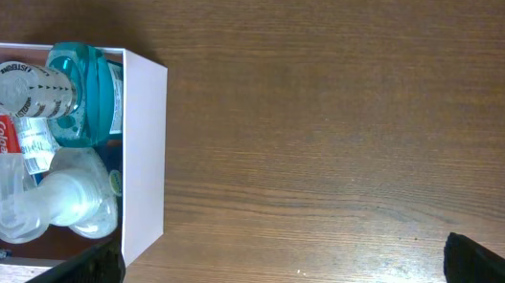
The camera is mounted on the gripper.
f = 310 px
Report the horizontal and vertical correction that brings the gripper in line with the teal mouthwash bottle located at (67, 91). Left 14 centimeters and up 2 centimeters.
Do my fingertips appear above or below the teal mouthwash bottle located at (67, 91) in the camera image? Below.
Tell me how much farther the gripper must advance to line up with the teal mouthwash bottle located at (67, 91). 13 centimeters.
